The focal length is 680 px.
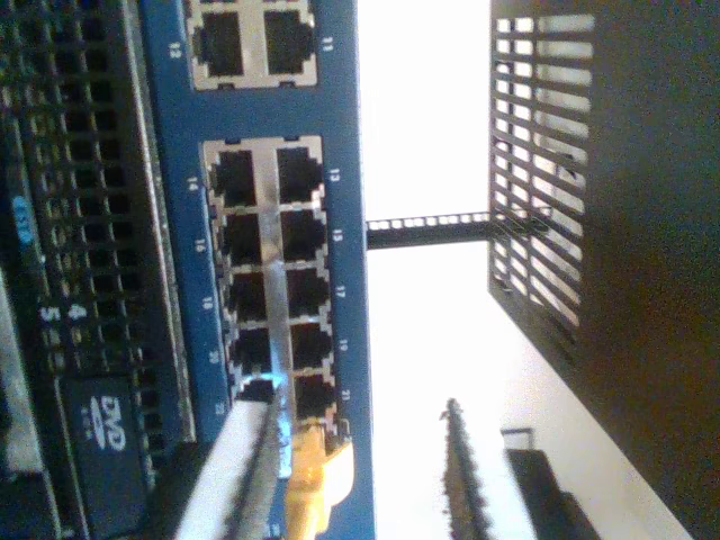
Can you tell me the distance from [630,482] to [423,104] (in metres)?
3.266

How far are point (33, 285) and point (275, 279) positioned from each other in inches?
2.00

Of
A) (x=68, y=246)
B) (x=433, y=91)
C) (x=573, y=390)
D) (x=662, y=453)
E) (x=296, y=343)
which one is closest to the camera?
(x=68, y=246)

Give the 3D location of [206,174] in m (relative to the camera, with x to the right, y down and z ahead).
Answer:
(-0.036, -0.020, 0.152)

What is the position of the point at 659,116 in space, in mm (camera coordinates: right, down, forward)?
(134, -69, 317)

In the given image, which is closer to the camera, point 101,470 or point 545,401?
point 101,470

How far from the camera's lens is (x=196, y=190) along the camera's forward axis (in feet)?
0.500

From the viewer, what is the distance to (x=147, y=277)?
14.7cm

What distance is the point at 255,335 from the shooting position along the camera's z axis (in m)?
0.167

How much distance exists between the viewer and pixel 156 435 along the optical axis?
0.161 meters

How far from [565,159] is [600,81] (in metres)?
0.064

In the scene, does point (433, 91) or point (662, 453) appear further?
point (433, 91)

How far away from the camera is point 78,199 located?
14.0cm

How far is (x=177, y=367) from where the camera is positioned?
15.6 centimetres

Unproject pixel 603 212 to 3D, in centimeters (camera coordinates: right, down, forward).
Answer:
(13.0, -3.1, 38.0)

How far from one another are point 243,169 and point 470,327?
9.728ft

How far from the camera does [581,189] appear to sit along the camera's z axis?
407 mm

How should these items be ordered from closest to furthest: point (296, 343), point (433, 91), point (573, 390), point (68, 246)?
point (68, 246), point (296, 343), point (573, 390), point (433, 91)

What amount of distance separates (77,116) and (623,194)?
0.952 ft

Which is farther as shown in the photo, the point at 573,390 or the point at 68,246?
the point at 573,390

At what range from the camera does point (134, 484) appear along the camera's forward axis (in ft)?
0.534

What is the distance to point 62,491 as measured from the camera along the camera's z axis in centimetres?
16.1

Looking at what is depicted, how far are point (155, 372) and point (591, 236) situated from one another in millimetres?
303
